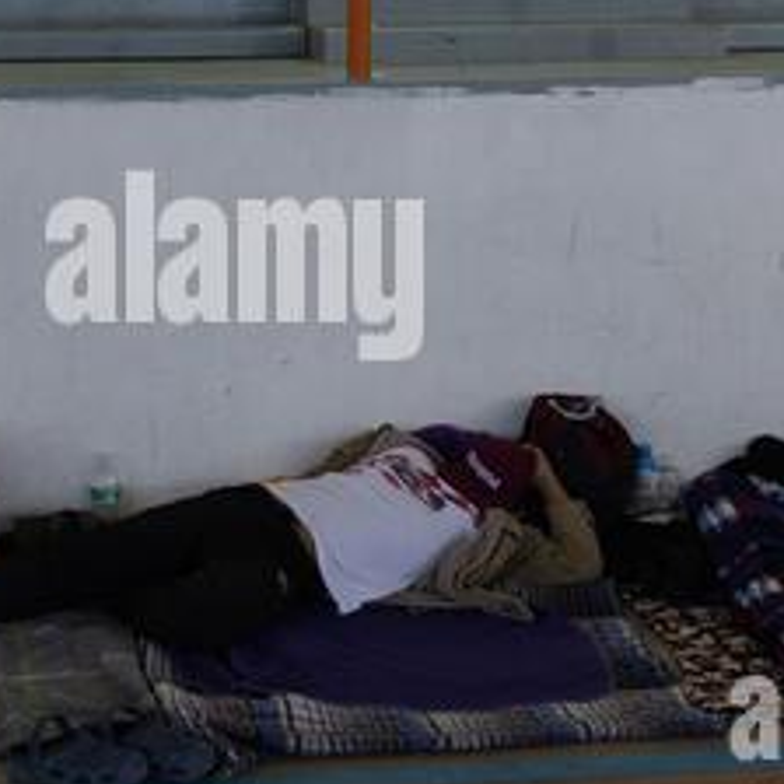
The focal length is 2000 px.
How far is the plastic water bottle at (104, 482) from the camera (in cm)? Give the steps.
Edge pixels: (106, 453), (106, 518)
Actual size ≈ 13.5 cm
Apparent size = 518 − 453 = 65 px
Distance from the camera = focal length × actual size ÷ apparent size = 2000 × 13.5 ÷ 65 = 415.4 cm
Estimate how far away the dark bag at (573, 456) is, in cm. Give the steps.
Edge pixels: (533, 396), (630, 508)
Actual size ≈ 30.6 cm
Apparent size = √((630 − 533)² + (508 − 396)²) = 148 px
Distance from the camera = focal length × actual size ÷ apparent size = 2000 × 30.6 ÷ 148 = 413.5 cm
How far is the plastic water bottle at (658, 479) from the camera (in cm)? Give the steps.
Edge pixels: (647, 444), (647, 515)
Actual size ≈ 15.3 cm
Apparent size = 515 − 444 = 71 px
Distance from the camera = focal length × actual size ÷ apparent size = 2000 × 15.3 ÷ 71 = 431.0 cm
